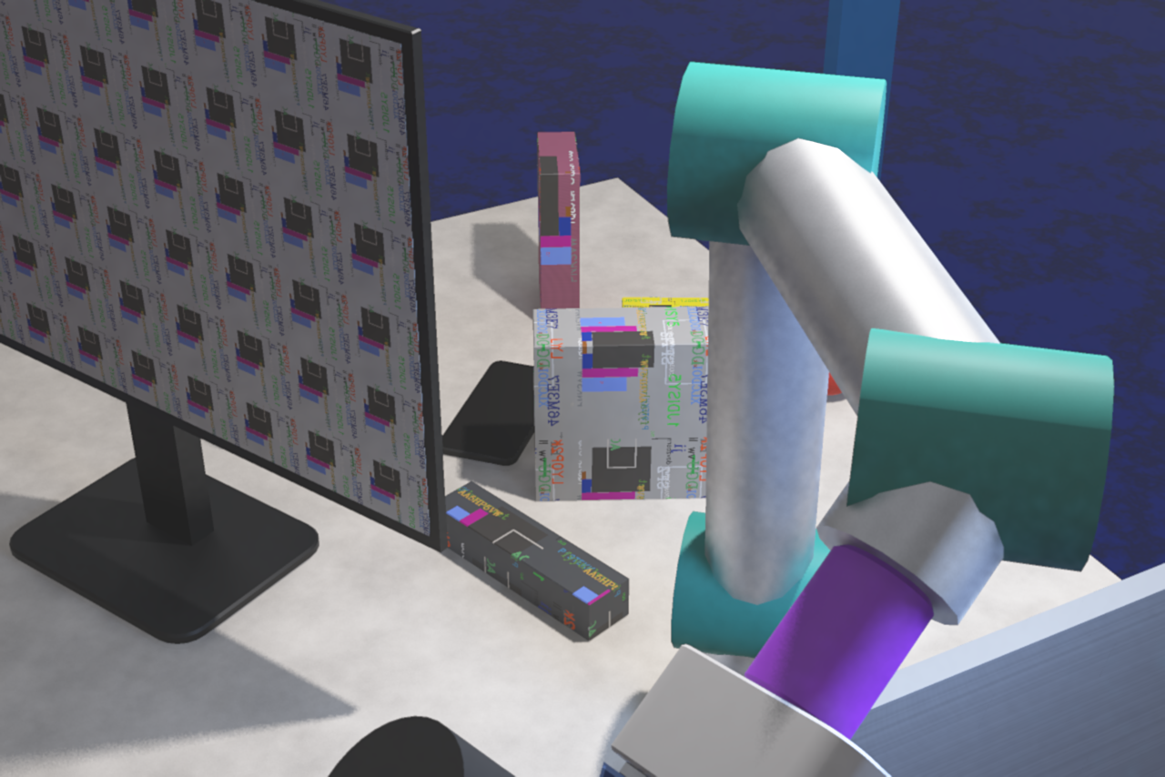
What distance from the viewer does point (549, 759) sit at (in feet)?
3.944

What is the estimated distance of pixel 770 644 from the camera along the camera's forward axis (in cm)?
71.1

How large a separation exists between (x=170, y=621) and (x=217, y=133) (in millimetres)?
412

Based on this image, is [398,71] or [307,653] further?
[307,653]

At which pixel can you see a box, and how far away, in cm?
(535,561), 132.9 cm

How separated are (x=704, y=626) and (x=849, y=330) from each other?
0.394 m

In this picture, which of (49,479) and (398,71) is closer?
(398,71)

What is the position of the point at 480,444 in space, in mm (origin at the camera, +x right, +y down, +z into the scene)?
(-93, 51, 1516)

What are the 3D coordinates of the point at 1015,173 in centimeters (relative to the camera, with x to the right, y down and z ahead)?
(101.7, -50.6, 394.5)

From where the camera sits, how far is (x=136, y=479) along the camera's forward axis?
1466mm

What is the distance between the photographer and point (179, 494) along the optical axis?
136.4 cm

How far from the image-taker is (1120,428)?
10.030 ft

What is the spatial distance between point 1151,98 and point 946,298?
3850 mm

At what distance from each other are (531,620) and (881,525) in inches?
26.05

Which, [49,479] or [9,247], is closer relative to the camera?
[9,247]

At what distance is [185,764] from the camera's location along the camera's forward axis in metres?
1.197

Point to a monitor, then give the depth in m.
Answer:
[221, 282], 1.183 m

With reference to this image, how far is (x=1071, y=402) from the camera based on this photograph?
0.695m

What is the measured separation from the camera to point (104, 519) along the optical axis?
1.418 meters
